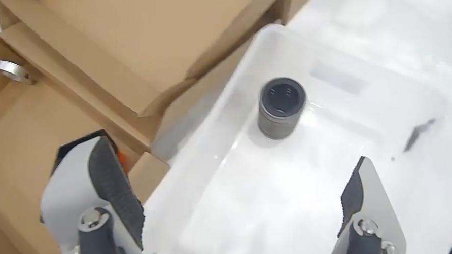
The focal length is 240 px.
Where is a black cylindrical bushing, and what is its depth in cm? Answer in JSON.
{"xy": [281, 108], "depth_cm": 25.8}
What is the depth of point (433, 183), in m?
0.293
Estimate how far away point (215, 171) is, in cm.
31.1
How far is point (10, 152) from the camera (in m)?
0.333
